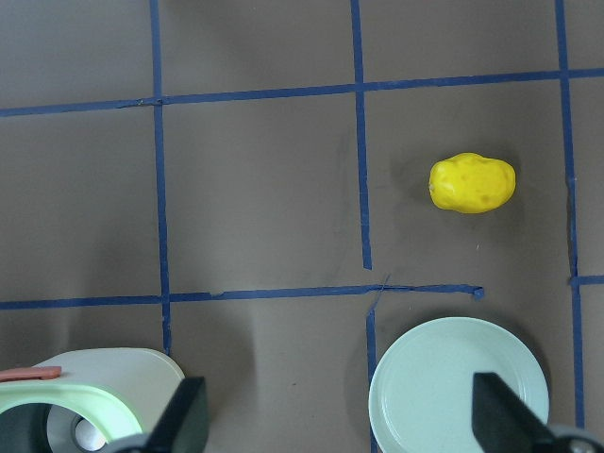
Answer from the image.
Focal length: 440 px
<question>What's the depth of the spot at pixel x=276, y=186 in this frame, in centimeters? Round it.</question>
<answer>52 cm</answer>
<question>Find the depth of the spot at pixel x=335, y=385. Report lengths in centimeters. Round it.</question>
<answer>52 cm</answer>
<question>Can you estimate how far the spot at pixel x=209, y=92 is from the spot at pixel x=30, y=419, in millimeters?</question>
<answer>401 mm</answer>
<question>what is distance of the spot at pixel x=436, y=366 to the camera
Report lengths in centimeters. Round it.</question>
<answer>51 cm</answer>
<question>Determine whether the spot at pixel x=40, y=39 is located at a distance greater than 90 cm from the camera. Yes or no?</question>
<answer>no</answer>
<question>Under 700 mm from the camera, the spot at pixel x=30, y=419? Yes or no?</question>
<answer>yes</answer>
